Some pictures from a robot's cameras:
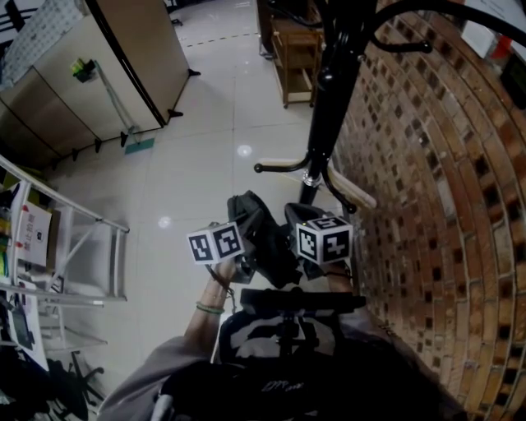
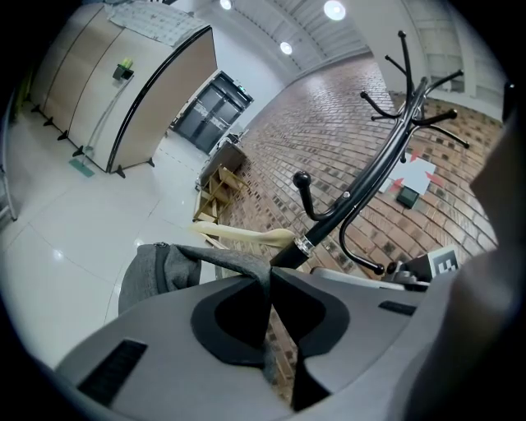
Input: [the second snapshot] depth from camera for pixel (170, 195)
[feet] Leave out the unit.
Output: 4.3
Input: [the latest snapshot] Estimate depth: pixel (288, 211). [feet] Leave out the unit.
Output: 2.6
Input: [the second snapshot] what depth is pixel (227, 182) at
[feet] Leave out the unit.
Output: 4.0
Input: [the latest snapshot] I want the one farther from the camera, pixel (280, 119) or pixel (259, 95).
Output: pixel (259, 95)
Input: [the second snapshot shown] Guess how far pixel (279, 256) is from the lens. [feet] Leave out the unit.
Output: 0.7
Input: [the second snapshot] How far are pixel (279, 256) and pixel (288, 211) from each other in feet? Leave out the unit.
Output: 2.0
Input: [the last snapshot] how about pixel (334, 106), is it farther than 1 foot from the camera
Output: yes
